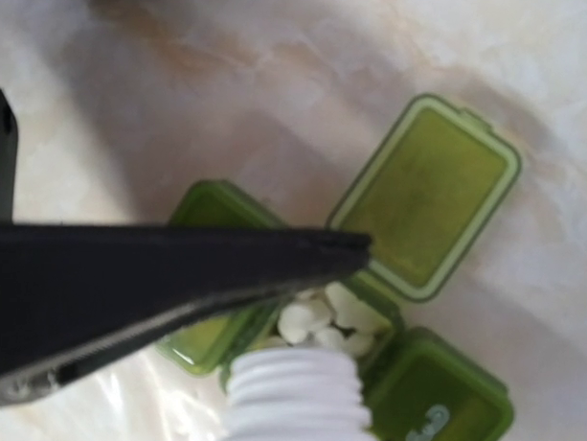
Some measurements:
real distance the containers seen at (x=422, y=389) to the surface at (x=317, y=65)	0.085m
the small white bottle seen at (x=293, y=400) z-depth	0.081m
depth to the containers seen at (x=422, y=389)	0.097m
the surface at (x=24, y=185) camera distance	0.147m
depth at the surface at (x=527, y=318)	0.116m
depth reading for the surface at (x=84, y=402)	0.142m
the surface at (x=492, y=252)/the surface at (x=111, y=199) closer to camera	The surface at (x=492, y=252)
